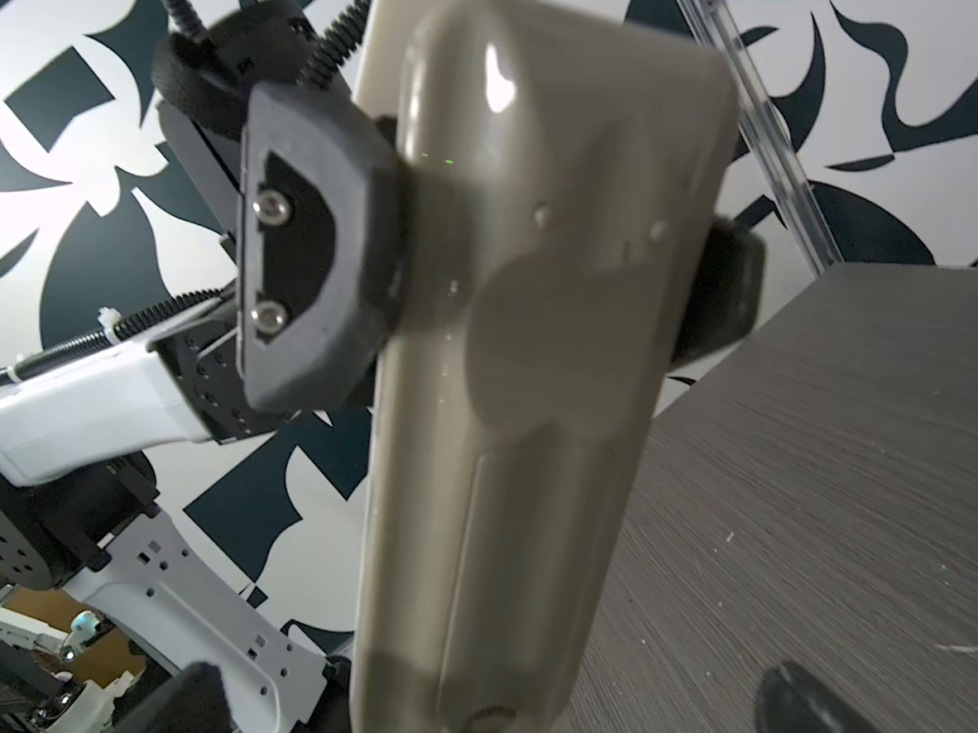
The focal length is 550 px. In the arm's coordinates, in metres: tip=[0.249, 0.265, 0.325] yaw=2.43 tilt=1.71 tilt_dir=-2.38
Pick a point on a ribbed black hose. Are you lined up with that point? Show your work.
Ribbed black hose: pixel (345, 32)
Where the gripper would land if it went straight down: (488, 689)
Error right in the image ≈ 0.030 m (measured parallel to the ground, though from here the point appears left of the landing spot)
Error up in the image ≈ 0.123 m
Image right, in the arm's axes = (cos(yaw), sin(yaw)) = (cos(2.43), sin(2.43)) = (-0.757, 0.653)
Image up, in the arm's axes = (-sin(yaw), cos(yaw)) = (-0.653, -0.757)
Move = error right × image right + error up × image up = 0.030 × (-0.757, 0.653) + 0.123 × (-0.653, -0.757) = (-0.103, -0.074) m
New position = tip + move = (0.249, 0.265) + (-0.103, -0.074) = (0.146, 0.191) m
Length of the move = √((-0.103)² + (-0.074)²) = 0.127 m
Lined up (within 0.02 m)? 0.127 ≥ 0.02, so no
